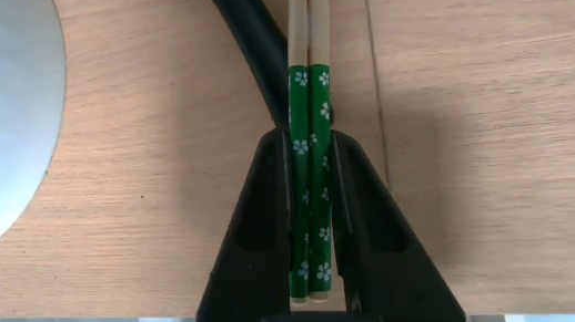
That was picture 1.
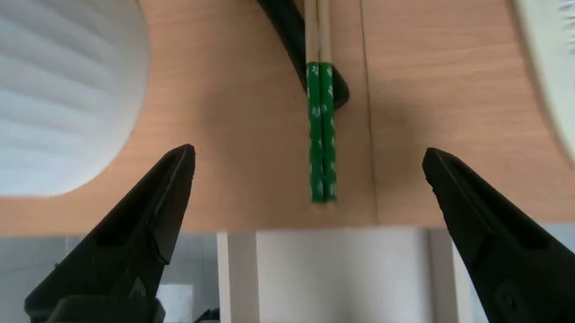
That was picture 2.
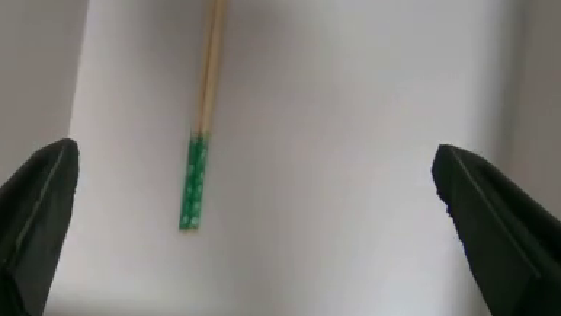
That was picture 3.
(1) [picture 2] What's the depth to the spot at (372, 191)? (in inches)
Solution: 7.4
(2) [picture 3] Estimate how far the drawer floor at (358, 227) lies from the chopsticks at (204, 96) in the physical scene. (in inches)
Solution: 6.1
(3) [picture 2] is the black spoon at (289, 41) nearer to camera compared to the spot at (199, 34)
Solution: Yes
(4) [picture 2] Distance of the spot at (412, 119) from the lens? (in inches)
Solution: 7.3
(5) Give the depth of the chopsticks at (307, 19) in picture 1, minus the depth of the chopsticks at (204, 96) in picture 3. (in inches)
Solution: -9.5
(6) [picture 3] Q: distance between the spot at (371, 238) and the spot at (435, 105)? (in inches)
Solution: 4.5
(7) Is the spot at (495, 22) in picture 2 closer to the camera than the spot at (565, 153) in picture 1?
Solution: No
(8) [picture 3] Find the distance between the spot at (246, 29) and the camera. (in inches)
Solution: 14.5
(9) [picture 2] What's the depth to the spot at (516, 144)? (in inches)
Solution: 6.8
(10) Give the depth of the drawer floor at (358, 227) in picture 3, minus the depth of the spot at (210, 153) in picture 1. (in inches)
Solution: 8.2
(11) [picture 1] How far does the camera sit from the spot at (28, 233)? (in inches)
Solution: 7.3
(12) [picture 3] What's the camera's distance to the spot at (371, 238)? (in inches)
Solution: 14.7
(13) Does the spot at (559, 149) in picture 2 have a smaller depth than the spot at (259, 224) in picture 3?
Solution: Yes
